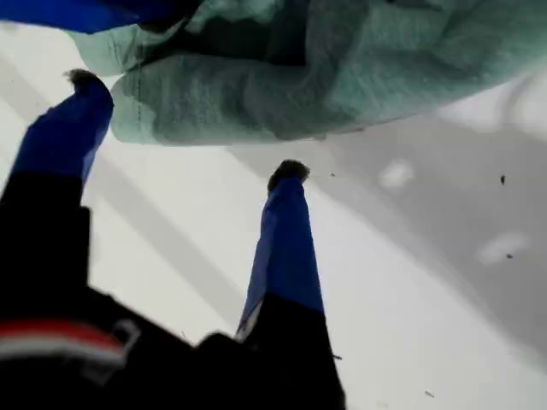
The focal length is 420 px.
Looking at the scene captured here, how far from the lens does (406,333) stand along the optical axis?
0.20 m

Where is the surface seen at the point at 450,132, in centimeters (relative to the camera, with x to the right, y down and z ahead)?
(6.1, -2.4, 14.2)

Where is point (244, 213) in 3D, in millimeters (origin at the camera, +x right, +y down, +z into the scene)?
(-13, 4, 211)

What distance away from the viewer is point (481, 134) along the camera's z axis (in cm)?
13.7

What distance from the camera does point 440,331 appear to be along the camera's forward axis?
18.7 cm

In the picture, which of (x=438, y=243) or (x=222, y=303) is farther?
(x=222, y=303)

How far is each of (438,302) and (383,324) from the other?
0.03 m

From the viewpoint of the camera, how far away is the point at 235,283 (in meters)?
0.24

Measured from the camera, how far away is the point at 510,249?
15.1 centimetres

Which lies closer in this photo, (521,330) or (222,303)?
(521,330)

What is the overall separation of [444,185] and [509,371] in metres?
0.09

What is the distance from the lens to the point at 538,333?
16.5 cm

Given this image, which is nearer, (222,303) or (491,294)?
(491,294)

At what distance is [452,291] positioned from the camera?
0.17 m

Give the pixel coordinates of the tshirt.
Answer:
[342, 77]

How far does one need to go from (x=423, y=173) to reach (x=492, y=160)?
0.90 inches

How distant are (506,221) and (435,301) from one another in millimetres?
50

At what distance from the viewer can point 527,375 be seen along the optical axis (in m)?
0.18
